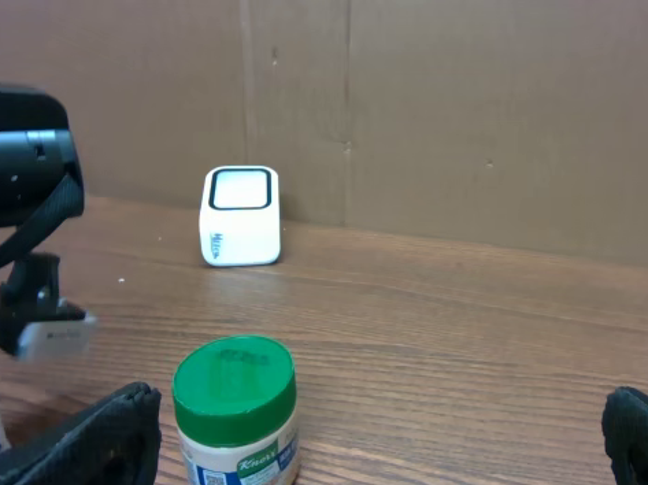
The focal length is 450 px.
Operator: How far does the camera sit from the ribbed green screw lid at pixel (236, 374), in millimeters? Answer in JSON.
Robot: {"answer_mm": 247}
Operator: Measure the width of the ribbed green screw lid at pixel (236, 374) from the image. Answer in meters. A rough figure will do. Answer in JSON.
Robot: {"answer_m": 0.06}
